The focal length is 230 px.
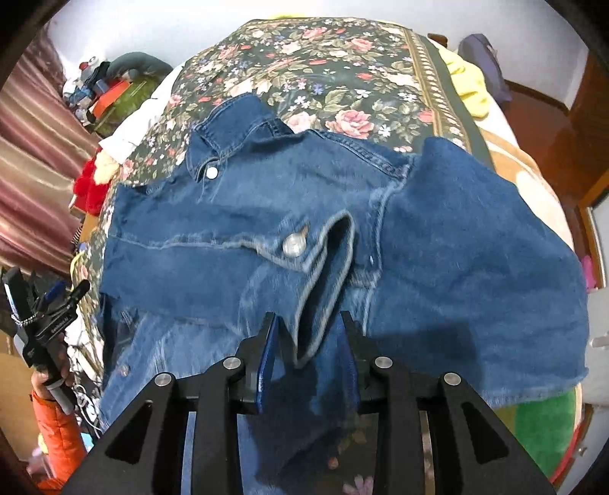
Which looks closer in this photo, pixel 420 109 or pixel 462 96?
pixel 420 109

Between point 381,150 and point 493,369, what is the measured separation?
20.5cm

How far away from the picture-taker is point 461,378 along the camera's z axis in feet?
0.198

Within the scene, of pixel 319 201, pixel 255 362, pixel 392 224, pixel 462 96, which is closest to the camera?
pixel 255 362

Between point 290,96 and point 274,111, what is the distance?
1.27 inches

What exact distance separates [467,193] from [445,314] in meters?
0.076

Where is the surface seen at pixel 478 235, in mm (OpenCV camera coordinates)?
(99, -12, 108)

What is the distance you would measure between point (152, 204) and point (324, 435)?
41.2 centimetres

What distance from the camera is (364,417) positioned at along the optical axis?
0.114m

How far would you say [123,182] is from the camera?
15.97 inches

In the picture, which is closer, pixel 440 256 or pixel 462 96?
pixel 440 256

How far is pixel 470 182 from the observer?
119 millimetres

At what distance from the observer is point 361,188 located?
0.194 m

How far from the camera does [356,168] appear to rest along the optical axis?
0.671 feet

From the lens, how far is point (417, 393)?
0.062 meters

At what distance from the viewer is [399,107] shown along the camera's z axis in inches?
8.61

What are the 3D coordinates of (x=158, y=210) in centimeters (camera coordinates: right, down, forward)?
(-24.6, -7.5, 32.5)

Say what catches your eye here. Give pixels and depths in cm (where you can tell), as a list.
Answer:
- floral bedspread (324, 69): 27.1 cm
- yellow cloth (468, 84)
- blue denim jacket (267, 229)
